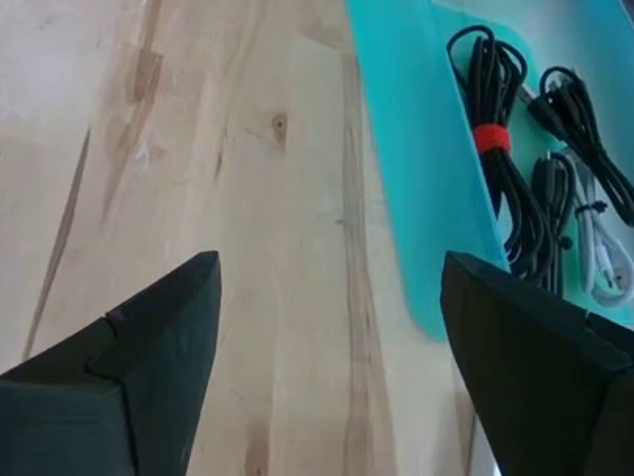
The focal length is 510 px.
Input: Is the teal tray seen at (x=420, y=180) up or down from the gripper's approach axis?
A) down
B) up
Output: A)
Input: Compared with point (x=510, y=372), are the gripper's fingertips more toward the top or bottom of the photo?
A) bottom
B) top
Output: B)
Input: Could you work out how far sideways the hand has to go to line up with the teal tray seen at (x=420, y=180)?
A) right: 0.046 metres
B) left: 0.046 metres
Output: A)
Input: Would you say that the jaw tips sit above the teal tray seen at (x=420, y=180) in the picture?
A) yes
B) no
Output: B)
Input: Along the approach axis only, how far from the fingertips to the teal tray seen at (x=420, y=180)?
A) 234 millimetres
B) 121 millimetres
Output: B)
